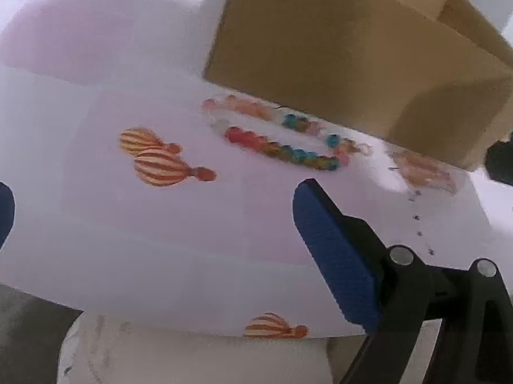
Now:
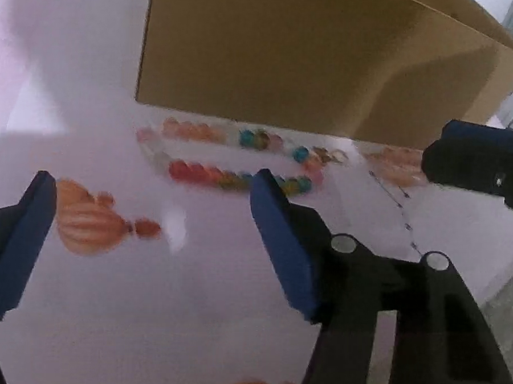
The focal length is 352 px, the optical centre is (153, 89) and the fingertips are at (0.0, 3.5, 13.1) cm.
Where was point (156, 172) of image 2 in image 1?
[216, 133]
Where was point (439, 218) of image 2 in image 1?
[446, 215]
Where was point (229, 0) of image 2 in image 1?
[292, 5]
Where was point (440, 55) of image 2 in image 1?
[464, 78]
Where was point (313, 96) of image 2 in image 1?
[349, 94]
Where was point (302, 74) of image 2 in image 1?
[342, 73]
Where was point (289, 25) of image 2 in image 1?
[336, 32]
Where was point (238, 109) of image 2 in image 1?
[286, 98]
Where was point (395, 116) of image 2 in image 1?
[418, 125]
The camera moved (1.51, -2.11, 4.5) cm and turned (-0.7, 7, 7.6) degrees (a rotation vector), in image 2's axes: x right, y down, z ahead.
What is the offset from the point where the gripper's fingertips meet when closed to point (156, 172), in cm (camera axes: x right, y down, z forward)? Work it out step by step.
Match in image 1: (216, 133)
Lens distortion: small
With the camera's turn undone = (216, 133) rotated by (0.7, -7, -7.6) degrees = (177, 122)
Shift in y = 122 - 172 = -50 px
Pixels from centre = 122 - 89 = 33 px
Depth = (focal length · move down - pixels from centre · move ahead) / shift = (352 · (-2.11) - 33 · 4.5) / (-50) = (-742.72 - 148.5) / (-50) = -891.22 / (-50) = 17.8 cm
Right of the camera = (x - centre x) · depth / focal length = (156 - 153) · 17.8 / 352 = 0.2 cm
Down from the camera = (y - centre y) · depth / focal length = (172 - 89) · 17.8 / 352 = 4.2 cm
From the fingertips = (right, down, depth) - fingertips = (0.2, 4.2, 17.8) - (0.0, 3.5, 13.1) = (0.2, 0.7, 4.7) cm
If I closed now, would that point be between the fingertips? no
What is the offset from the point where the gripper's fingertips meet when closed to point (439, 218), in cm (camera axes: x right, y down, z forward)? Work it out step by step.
Match in image 1: (446, 215)
Lens distortion: too large to triangulate
Depth ≈ 17.2 cm
Right of the camera ≈ 20.1 cm
Down from the camera ≈ 9.1 cm
From the fingertips = (right, down, depth) - fingertips = (20.1, 9.1, 17.2) - (0.0, 3.5, 13.1) = (20.1, 5.6, 4.1) cm
If I closed now, would that point be between the fingertips? no
